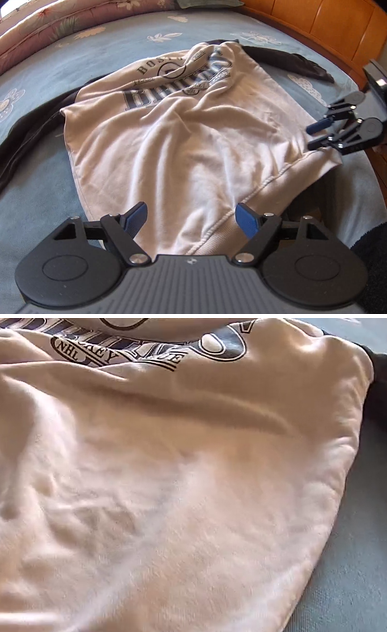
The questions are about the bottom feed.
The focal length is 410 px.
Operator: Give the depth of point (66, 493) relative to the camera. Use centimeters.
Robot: 20.4 cm.
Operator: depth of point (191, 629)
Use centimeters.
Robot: 16.9 cm.
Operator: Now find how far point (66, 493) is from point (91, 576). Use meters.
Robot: 0.049 m.
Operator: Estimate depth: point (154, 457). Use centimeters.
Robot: 23.1 cm.
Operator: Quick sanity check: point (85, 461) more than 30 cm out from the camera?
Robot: No.
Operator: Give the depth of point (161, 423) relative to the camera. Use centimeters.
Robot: 25.2 cm.
